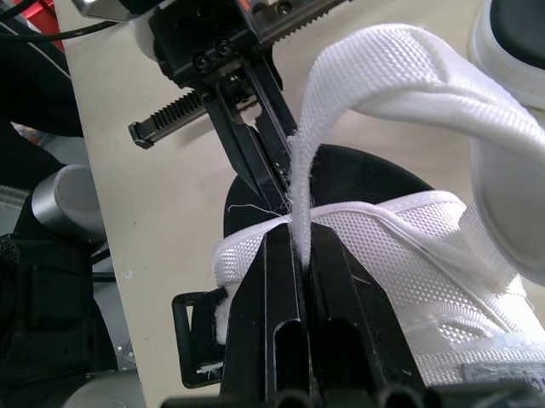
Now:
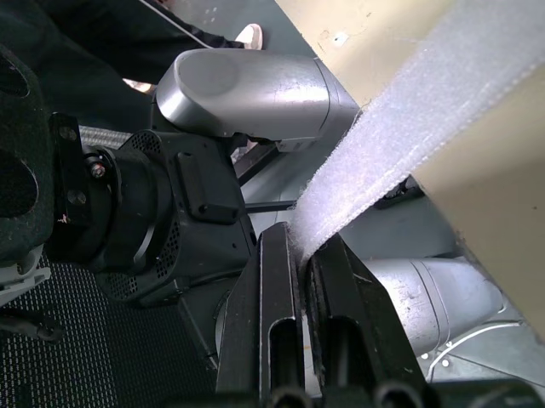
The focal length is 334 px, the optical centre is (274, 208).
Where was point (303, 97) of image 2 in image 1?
hidden
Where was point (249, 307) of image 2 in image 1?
on the gripper
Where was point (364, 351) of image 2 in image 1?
on the gripper
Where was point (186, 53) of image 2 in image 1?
[69, 168]
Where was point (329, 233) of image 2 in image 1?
moved
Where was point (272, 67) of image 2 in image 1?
hidden
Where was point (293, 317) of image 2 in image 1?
on the gripper
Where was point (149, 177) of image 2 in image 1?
out of view
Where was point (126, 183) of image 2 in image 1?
out of view
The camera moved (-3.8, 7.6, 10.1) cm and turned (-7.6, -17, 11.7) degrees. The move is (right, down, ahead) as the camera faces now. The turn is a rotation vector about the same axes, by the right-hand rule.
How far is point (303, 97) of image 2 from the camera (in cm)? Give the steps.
Same point in image 1: hidden, so can't triangulate
Depth by eye: about 29.2 cm
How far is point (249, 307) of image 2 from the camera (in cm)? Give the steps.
Same point in image 1: it moves with the camera, so can't triangulate
Depth by eye: about 6.7 cm
